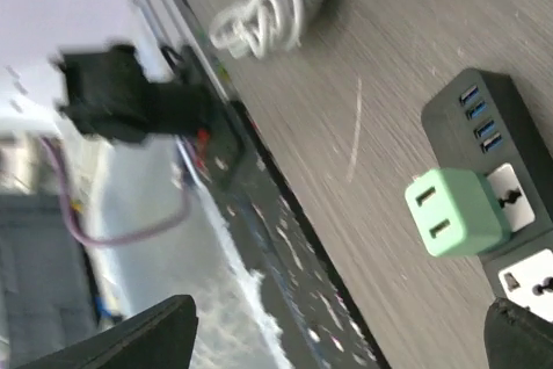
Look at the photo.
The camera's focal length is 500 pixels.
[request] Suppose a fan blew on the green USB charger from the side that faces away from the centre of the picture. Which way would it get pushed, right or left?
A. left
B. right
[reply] A. left
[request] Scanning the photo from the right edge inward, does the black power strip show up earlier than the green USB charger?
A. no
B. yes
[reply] B. yes
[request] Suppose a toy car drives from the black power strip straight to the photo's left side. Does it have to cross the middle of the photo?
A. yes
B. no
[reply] A. yes
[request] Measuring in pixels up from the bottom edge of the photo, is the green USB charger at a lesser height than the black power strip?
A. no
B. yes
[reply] A. no
